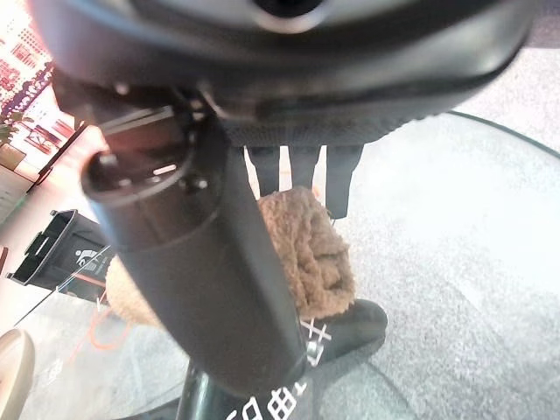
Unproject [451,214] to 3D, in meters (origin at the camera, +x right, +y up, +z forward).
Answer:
(0.337, 0.008, 0.521)

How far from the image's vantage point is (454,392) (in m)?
0.386

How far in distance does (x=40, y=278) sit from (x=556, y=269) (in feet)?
3.422

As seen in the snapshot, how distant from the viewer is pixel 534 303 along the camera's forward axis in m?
0.388

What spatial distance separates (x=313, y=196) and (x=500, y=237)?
1.660 ft

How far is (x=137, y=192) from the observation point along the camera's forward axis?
0.056 metres

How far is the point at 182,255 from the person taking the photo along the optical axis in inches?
2.56

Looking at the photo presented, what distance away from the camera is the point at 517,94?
0.566m

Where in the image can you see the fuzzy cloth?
(306, 254)

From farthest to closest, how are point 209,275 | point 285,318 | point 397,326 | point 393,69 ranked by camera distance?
1. point 397,326
2. point 285,318
3. point 209,275
4. point 393,69

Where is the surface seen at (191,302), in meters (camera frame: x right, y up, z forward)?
(-0.024, -0.023, 0.073)

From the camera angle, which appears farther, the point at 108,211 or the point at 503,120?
the point at 503,120

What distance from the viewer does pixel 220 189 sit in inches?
2.53

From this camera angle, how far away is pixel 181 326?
7.9 centimetres

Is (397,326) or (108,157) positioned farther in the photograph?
(397,326)

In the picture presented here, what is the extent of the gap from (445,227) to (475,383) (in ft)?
0.856

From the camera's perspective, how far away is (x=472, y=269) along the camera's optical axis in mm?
455

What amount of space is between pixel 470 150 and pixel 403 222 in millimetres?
208
